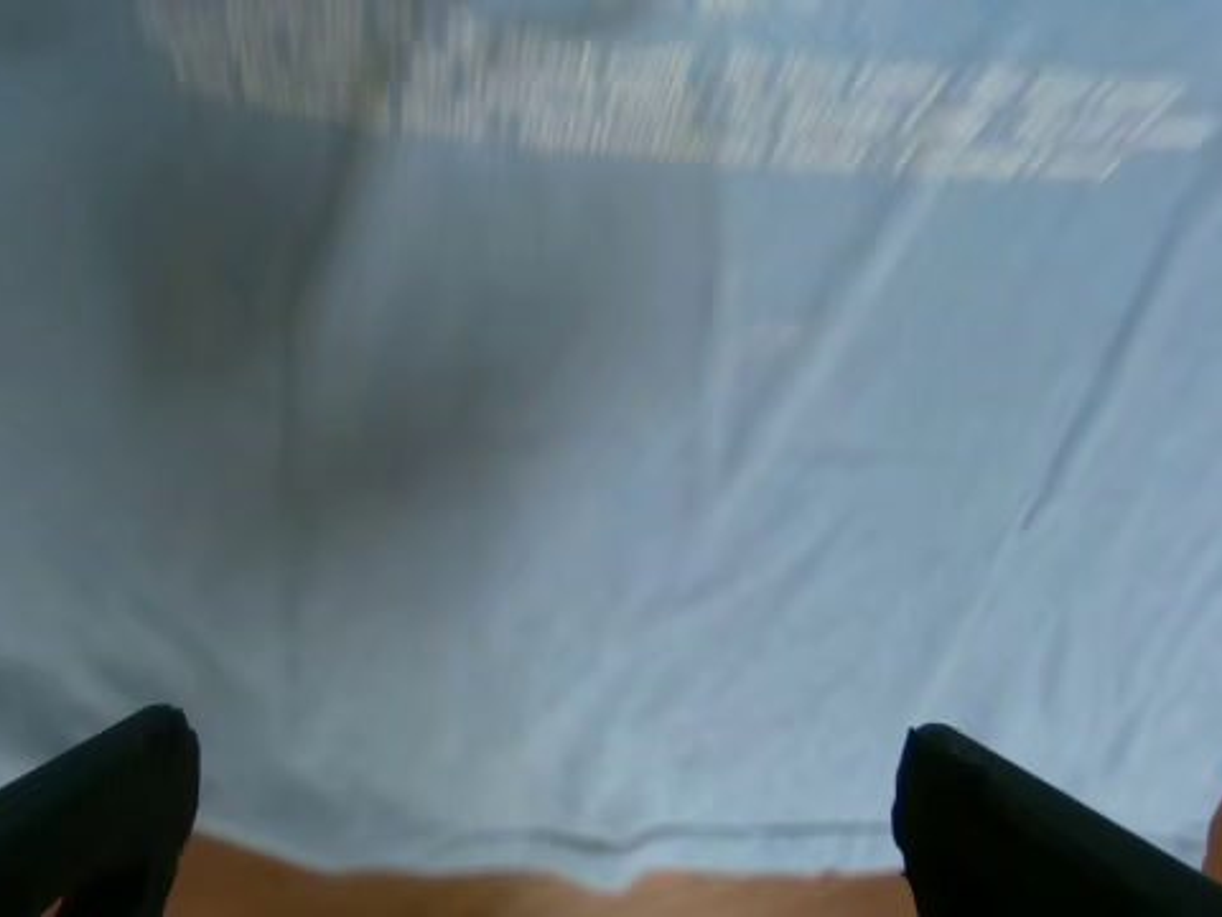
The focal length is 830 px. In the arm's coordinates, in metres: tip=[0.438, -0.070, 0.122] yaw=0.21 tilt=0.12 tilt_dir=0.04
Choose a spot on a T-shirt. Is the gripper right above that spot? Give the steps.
T-shirt: pixel (586, 403)
Going straight down, the gripper lands at: (491, 360)
Error right in the image ≈ 0.024 m
Error up in the image ≈ -0.012 m
Image right, in the arm's axes = (cos(yaw), sin(yaw)) = (cos(0.21), sin(0.21)) = (0.978, 0.208)
Image up, in the arm's axes = (-sin(yaw), cos(yaw)) = (-0.208, 0.978)
Move = error right × image right + error up × image up = 0.024 × (0.978, 0.208) + (-0.012) × (-0.208, 0.978) = (0.026, -0.007) m
Target = tip + move = (0.438, -0.070) + (0.026, -0.007) = (0.464, -0.077) m
Length of the move = √(0.026² + (-0.007)²) = 0.027 m
Lined up (within 0.02 m)? 0.027 ≥ 0.02, so no
